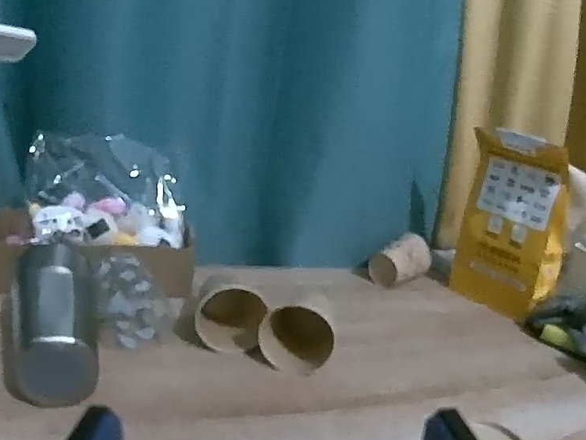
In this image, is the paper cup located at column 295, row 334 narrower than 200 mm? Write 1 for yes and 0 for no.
1

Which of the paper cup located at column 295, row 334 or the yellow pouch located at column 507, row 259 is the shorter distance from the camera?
The paper cup, it seems.

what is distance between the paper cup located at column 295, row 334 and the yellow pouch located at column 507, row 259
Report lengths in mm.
Straight line: 352 mm.

